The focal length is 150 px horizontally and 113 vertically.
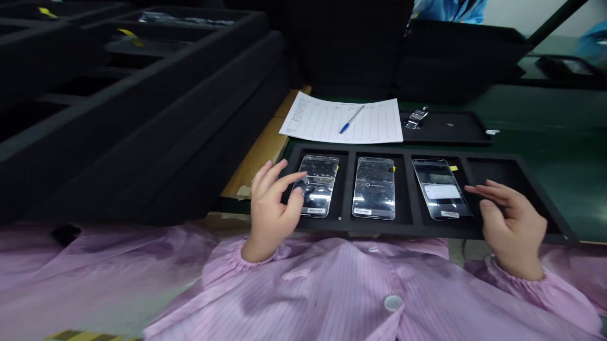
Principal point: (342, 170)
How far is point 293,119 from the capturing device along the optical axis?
1.260 ft

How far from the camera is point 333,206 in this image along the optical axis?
0.27 m

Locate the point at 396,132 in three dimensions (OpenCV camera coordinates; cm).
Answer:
(13.1, -12.3, 36.6)

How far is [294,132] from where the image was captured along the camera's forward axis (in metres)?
0.36

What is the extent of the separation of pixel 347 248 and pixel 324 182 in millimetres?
150

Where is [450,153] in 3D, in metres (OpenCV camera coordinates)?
(0.234, -0.049, 0.329)

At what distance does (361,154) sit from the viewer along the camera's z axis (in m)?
0.33

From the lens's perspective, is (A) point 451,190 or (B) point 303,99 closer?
(A) point 451,190

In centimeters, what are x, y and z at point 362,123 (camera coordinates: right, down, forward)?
(5.4, -16.7, 40.7)

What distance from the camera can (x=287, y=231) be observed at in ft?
0.65

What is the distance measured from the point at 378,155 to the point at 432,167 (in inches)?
4.57

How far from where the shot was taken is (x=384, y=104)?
1.442 ft

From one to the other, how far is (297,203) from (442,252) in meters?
0.49

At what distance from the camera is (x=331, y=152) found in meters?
0.33

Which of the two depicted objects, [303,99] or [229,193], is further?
[303,99]

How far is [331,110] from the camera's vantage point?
43.8cm

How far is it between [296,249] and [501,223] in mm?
405

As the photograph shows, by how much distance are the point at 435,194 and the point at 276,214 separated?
0.910ft

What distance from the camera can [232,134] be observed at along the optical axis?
0.863 feet

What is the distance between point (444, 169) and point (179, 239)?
2.196ft
